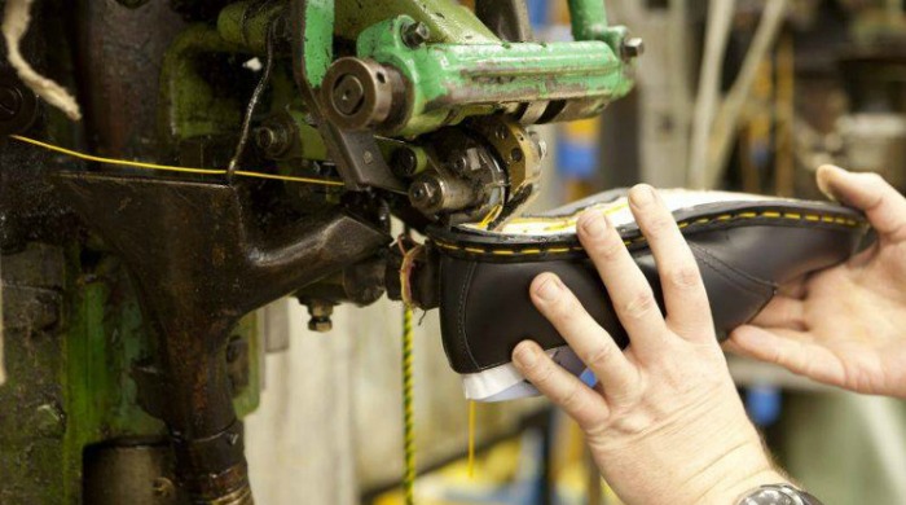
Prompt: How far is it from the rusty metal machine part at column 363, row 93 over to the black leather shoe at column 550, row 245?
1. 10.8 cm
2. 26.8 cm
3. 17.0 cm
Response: 3.

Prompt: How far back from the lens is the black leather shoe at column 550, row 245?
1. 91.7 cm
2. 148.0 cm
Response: 1.

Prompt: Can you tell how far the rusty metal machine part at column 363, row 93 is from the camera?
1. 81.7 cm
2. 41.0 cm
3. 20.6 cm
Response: 1.

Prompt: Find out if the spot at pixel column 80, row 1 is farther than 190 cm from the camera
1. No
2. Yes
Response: 1.

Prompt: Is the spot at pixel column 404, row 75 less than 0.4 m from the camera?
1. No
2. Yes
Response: 1.

